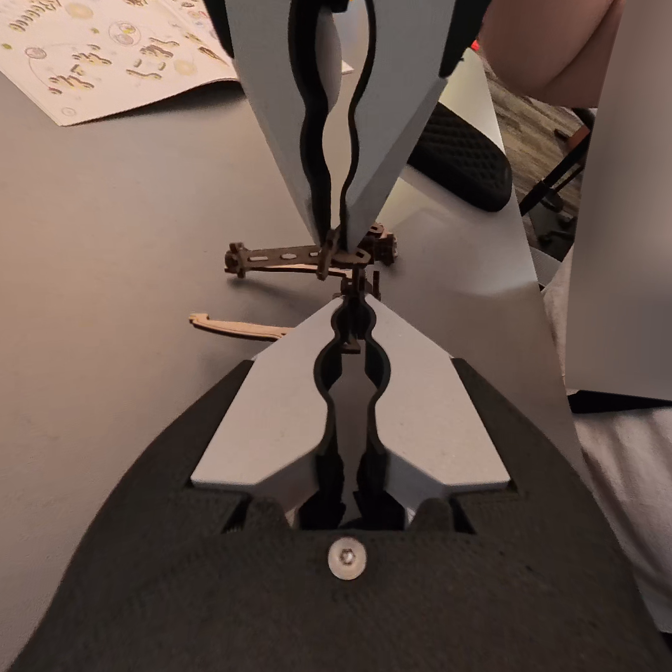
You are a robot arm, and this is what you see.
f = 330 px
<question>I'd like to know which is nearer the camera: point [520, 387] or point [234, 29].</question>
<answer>point [234, 29]</answer>
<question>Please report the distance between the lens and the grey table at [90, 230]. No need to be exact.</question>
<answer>18 cm</answer>
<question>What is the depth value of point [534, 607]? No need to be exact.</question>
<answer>4 cm</answer>
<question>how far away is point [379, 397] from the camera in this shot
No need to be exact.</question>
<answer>8 cm</answer>
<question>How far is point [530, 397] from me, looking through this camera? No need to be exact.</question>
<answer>24 cm</answer>
